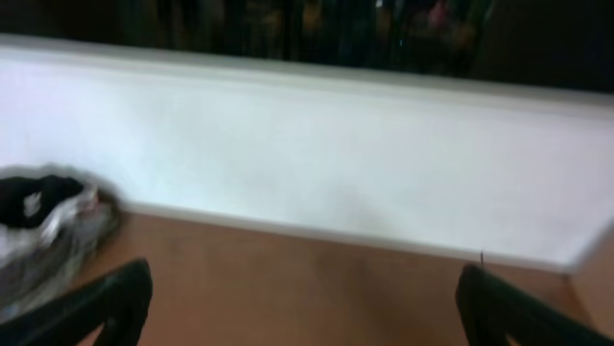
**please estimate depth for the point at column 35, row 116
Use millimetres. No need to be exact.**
670

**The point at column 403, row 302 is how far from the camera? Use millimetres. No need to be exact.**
626

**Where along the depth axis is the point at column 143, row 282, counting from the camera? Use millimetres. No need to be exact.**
91

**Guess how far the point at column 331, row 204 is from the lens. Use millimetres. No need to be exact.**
693

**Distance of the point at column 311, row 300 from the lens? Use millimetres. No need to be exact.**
621

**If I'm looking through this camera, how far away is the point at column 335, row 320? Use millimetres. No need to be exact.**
591

